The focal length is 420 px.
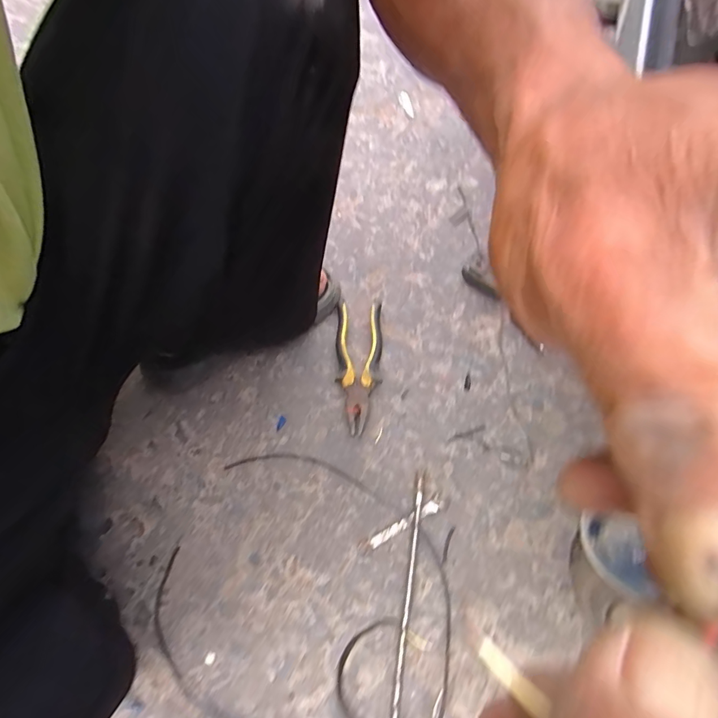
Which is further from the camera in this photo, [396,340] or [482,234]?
[482,234]

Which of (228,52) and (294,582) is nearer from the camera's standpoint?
(228,52)

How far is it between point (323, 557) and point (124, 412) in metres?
0.32

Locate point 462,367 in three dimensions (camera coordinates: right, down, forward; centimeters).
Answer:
(13.9, 1.1, 56.1)

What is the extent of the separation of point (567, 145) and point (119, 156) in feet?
0.81

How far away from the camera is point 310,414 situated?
0.54 m

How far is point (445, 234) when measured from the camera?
0.66 metres

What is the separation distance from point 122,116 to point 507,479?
0.50m

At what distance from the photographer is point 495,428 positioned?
52.9 centimetres

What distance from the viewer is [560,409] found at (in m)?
0.53

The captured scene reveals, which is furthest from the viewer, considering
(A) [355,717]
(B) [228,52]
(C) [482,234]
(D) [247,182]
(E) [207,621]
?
(C) [482,234]

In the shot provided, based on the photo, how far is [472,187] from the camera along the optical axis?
2.256ft

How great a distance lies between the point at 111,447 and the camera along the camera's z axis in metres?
0.53

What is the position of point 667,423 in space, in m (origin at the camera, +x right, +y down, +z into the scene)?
(0.051, 0.011, 0.068)

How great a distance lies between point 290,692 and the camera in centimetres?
42.6

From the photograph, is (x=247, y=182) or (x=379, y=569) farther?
(x=379, y=569)

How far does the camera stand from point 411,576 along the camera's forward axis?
46.1 cm

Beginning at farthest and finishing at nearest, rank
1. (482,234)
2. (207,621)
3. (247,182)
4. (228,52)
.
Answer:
(482,234), (207,621), (247,182), (228,52)

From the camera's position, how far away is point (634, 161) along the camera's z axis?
74 millimetres

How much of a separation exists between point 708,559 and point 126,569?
0.56 metres

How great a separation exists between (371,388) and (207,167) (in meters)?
0.34

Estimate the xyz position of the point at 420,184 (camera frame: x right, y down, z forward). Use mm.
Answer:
(105, -295, 702)

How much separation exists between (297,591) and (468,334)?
387 millimetres
